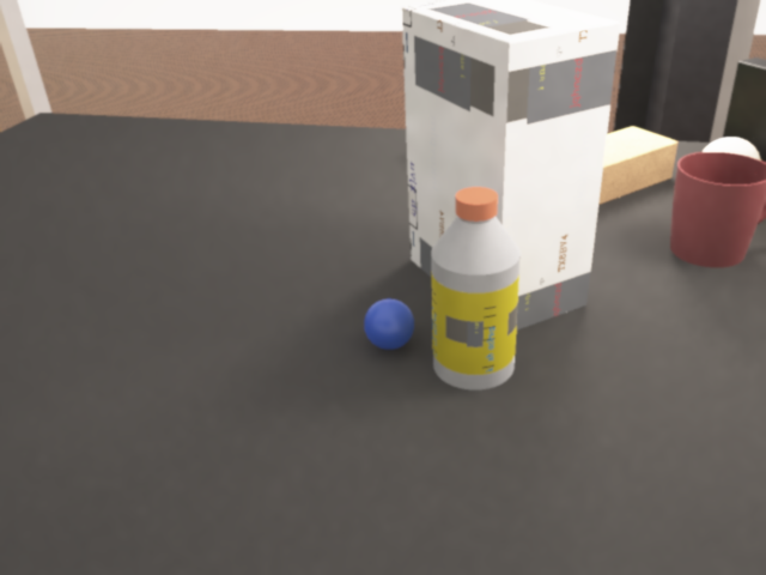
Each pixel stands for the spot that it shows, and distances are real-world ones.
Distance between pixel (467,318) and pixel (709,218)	29.6 centimeters
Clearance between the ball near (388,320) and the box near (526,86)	6.4 centimeters
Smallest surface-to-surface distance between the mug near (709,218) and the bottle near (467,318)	23.1 centimeters
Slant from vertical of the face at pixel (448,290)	0°
